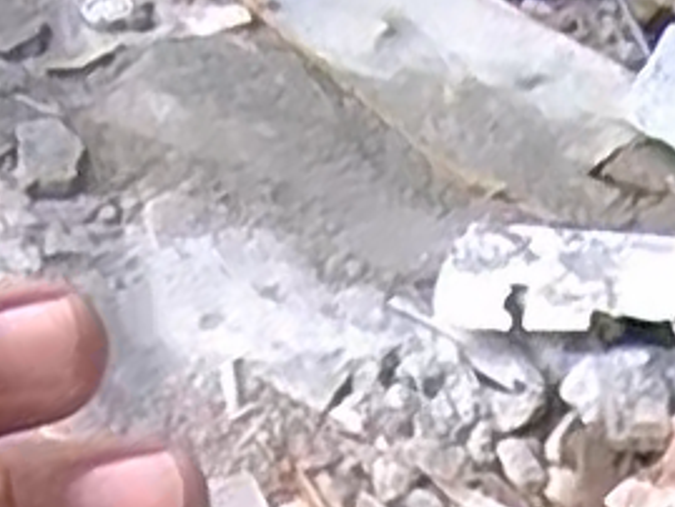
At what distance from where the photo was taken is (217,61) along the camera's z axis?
96.0 centimetres

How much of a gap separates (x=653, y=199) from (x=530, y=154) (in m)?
0.09

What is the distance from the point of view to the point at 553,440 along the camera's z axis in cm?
75.1

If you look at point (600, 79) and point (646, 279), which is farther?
point (600, 79)

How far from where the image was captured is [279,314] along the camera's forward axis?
0.81 meters

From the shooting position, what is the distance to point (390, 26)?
3.268 feet

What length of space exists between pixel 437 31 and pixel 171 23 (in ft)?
0.63

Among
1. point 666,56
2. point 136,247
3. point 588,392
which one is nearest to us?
point 588,392

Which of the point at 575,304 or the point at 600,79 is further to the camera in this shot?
the point at 600,79

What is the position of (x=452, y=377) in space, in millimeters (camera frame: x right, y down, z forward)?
(63, 68, 774)

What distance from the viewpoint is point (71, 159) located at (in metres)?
0.90

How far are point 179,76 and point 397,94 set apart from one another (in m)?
0.15

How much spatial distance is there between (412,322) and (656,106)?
239mm

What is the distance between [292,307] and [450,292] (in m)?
0.09

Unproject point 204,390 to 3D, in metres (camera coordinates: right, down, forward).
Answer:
(-0.071, 0.073, 0.765)

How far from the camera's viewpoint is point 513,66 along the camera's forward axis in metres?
0.97

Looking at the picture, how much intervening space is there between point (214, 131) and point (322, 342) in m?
0.18

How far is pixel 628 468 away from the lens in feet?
2.46

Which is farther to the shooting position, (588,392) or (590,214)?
(590,214)

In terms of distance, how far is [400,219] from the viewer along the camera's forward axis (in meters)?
0.86

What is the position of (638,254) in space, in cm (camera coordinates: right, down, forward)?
(17.9, 0.1, 82.9)

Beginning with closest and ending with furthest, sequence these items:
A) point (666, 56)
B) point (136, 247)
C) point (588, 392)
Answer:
1. point (588, 392)
2. point (136, 247)
3. point (666, 56)

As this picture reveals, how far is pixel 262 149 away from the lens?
0.89 meters
